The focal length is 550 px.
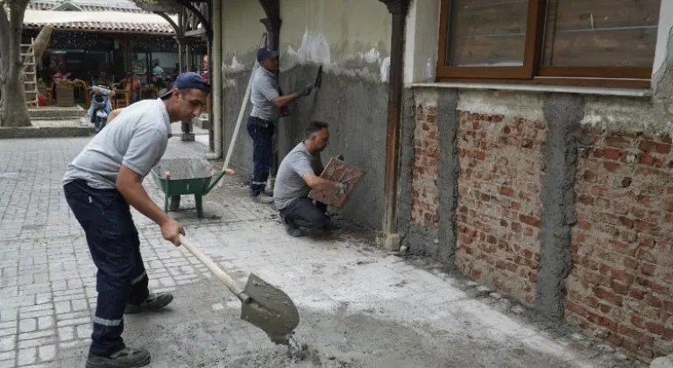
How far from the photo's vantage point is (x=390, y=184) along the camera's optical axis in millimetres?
5141

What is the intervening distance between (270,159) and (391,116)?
283 cm

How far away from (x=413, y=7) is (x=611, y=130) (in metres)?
2.10

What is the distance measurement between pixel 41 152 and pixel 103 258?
9.04 meters

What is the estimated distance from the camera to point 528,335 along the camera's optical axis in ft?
11.9

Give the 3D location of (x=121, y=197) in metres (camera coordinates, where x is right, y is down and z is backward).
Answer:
(-1.23, 0.08, -3.17)

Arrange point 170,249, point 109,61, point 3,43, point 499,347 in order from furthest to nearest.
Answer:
1. point 109,61
2. point 3,43
3. point 170,249
4. point 499,347

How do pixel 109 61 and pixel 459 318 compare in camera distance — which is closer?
pixel 459 318

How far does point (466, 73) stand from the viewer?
179 inches

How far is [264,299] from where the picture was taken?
3.18 meters

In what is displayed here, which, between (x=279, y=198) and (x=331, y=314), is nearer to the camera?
(x=331, y=314)

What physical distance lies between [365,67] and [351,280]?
2.24 m

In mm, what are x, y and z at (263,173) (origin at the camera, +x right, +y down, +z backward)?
(-969, -145, -7312)

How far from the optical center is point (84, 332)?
3.52m

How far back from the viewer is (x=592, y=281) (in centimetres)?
350

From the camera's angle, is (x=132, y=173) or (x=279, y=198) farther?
(x=279, y=198)

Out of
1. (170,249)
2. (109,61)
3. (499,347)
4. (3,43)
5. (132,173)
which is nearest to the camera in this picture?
(132,173)

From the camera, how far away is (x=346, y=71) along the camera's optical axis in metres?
5.94

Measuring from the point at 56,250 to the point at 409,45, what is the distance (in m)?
3.69

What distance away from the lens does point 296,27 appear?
7141 millimetres

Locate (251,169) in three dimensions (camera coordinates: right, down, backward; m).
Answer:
(-1.37, -0.24, -8.98)

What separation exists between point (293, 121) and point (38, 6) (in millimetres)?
18843

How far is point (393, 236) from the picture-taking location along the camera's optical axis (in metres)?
5.18
